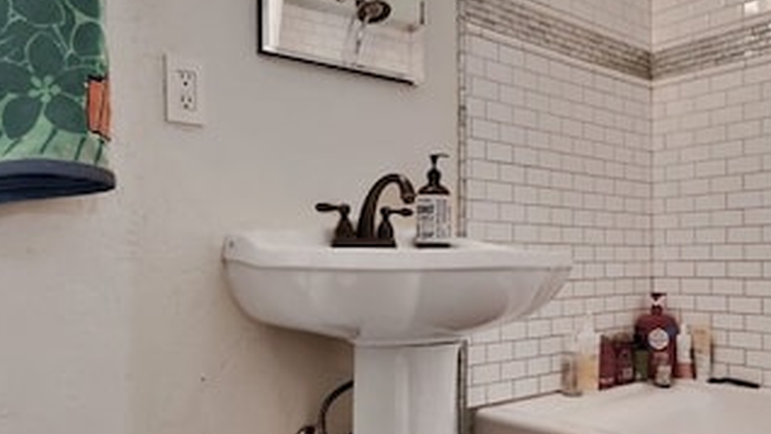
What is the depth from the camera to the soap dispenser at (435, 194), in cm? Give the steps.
Edges: (436, 152), (433, 247)
True span parallel to the image plane ~ 21.2 cm
Span in the image = sqrt((436 - 433)**2 + (247 - 152)**2) = 95 px
Focal length ~ 650 px
Depth = focal length * true span / span in the image = 650 * 21.2 / 95 = 145.1 cm
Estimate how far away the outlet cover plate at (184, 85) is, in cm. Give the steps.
Edges: (183, 58), (184, 125)
True span parallel to the image plane ~ 12.9 cm
Span in the image = sqrt((184 - 183)**2 + (125 - 58)**2) = 67 px
Depth = focal length * true span / span in the image = 650 * 12.9 / 67 = 125.1 cm
